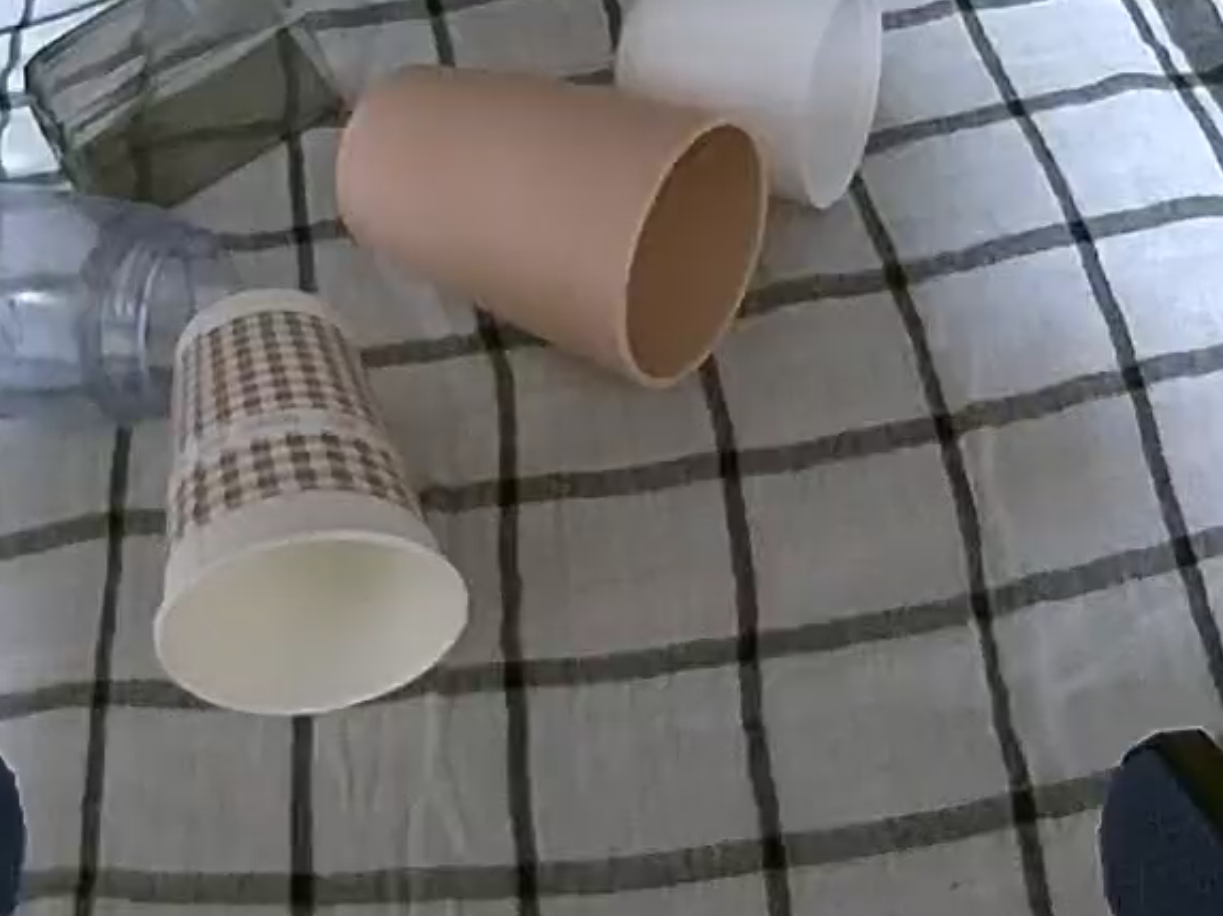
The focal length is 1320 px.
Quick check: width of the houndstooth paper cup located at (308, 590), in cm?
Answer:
5.9
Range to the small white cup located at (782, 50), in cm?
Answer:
34.9
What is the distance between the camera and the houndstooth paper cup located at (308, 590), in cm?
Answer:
29.1
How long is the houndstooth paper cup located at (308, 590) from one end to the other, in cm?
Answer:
10.3
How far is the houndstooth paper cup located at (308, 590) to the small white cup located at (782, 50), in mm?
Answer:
189
